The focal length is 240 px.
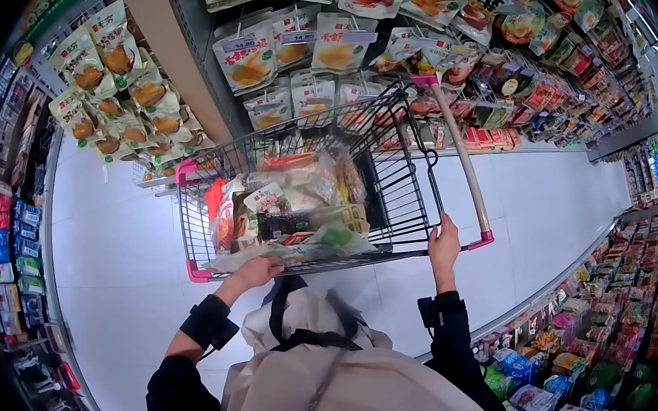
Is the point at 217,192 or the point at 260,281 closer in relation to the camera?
the point at 260,281

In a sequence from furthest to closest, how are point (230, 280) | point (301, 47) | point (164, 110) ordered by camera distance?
point (301, 47) → point (164, 110) → point (230, 280)

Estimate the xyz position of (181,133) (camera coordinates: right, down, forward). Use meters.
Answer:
(-0.413, -0.199, 0.570)

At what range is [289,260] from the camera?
32.15 inches

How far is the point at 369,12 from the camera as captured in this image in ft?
1.584

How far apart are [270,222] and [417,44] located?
72.6cm

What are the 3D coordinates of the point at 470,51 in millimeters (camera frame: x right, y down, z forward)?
(440, -491, 557)

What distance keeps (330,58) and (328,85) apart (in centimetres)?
13.9

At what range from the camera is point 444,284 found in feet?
1.456

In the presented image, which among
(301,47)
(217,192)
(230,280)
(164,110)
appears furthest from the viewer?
(217,192)

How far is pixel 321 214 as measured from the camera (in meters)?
0.748

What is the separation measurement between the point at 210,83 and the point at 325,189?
0.491m

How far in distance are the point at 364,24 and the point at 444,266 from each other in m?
0.671

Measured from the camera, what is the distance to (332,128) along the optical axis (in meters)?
1.315

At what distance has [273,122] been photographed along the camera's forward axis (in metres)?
0.932

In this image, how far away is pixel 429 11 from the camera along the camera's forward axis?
0.458 m

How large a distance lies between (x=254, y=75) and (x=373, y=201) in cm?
55.9

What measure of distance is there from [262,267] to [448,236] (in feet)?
1.318

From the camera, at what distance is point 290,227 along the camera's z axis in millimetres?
766

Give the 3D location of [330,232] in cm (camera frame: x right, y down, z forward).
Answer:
(0.5, 8.2, 74.5)

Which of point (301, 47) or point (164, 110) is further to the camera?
point (301, 47)

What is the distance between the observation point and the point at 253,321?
19.02 inches
